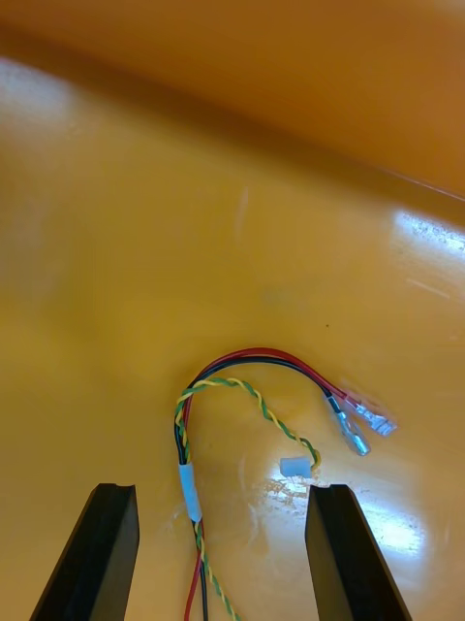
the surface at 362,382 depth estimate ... 124 mm
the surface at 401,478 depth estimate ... 134 mm
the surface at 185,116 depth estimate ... 104 mm
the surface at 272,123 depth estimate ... 104 mm
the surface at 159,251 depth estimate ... 114 mm
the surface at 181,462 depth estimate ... 131 mm
